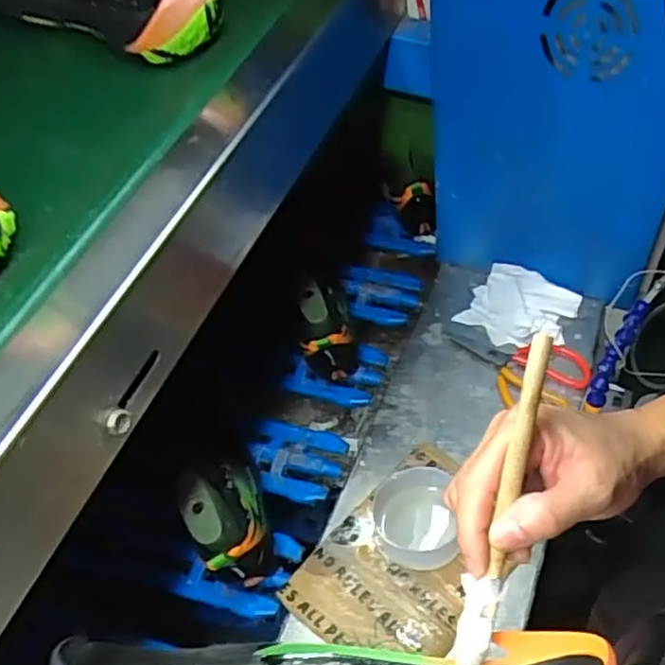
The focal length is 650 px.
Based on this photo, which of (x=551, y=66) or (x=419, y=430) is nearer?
(x=551, y=66)

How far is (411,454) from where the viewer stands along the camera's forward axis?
75.1cm

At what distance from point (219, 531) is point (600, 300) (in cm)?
59.6

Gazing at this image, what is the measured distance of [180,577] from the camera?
29.63 inches

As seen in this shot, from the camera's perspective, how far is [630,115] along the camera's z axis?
0.710m

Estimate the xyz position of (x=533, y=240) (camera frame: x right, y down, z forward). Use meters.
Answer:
(0.283, -0.126, 0.885)

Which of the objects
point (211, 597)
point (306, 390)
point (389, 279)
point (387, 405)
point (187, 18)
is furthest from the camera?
point (389, 279)

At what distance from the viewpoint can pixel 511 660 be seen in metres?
0.312

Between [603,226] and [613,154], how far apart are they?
11.2cm

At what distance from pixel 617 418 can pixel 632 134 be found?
0.523 metres

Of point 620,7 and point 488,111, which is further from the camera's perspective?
point 488,111

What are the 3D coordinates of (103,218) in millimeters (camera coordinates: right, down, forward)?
(-134, -66, 473)

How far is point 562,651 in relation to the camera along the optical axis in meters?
0.297

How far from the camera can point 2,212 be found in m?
0.426

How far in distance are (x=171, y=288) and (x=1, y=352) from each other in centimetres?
54.2

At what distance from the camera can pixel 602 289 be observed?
2.929 ft

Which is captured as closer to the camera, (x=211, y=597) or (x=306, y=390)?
(x=211, y=597)

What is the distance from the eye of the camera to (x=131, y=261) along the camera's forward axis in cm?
45.5

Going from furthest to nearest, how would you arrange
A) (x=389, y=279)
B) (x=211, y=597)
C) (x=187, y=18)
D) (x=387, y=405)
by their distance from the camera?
(x=389, y=279) → (x=387, y=405) → (x=211, y=597) → (x=187, y=18)

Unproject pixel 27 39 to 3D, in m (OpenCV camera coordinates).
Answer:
(-0.227, -0.225, 0.640)

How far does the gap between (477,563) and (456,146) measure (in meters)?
0.650

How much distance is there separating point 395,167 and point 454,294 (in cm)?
21.6

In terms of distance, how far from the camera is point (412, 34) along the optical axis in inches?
30.33
